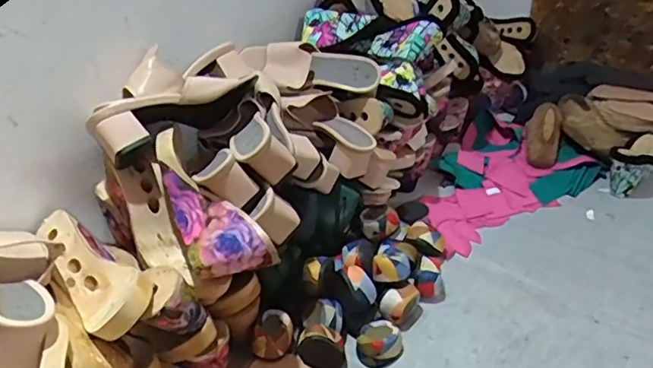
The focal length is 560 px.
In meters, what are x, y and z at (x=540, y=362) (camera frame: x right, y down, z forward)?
(0.280, 0.233, 0.733)

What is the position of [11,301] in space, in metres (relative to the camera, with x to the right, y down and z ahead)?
(-0.284, 0.106, 0.506)

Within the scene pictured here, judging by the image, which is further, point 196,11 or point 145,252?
point 196,11

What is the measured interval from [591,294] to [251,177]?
1.705 feet

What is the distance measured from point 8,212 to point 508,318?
665 mm

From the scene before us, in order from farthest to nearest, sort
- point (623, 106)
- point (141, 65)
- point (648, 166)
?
point (623, 106) > point (648, 166) > point (141, 65)

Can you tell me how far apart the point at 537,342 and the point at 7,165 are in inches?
27.71

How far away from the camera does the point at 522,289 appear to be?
32.92 inches

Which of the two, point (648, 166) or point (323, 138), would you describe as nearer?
point (323, 138)

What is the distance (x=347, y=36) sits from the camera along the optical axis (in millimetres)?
935

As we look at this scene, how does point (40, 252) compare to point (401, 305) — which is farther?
point (401, 305)

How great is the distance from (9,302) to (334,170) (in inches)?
17.91

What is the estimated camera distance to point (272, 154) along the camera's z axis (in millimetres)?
681

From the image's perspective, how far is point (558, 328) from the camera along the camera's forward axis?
2.514ft

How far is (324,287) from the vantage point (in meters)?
0.764

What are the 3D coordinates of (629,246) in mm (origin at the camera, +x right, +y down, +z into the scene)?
(475, 98, 879)

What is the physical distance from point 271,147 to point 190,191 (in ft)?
0.366

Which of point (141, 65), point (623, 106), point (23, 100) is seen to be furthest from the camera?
point (623, 106)

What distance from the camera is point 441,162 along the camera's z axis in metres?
1.083

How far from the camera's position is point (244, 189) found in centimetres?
67.1

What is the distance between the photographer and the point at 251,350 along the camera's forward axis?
2.392 ft

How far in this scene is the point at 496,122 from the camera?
115.5 cm

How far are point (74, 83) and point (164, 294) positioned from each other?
0.291m
